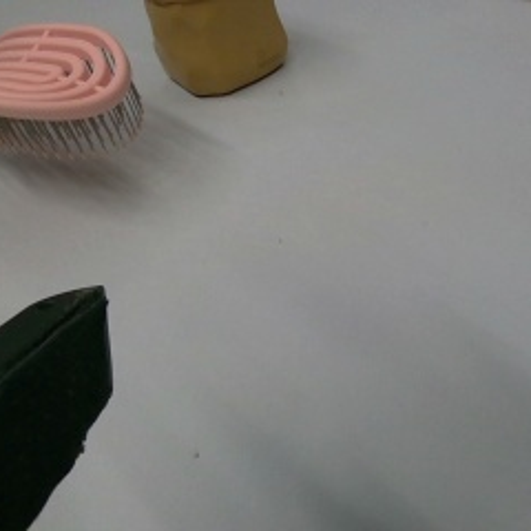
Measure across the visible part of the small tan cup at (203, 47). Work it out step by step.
Physical size ≈ 8.2 cm
Opposite edges: (155, 47), (286, 47)
Size in pixels = 286 - 155 = 131 px
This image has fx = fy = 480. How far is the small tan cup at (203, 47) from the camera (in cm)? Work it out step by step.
Depth = focal length · physical size / size in pixels = 480 · 8.2 / 131 = 30.0 cm
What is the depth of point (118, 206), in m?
0.246
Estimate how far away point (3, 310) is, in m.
0.210
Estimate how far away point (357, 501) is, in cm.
14.3
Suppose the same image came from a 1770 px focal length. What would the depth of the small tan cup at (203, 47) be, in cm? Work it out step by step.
Depth = focal length · physical size / size in pixels = 1770 · 8.2 / 131 = 110.8 cm
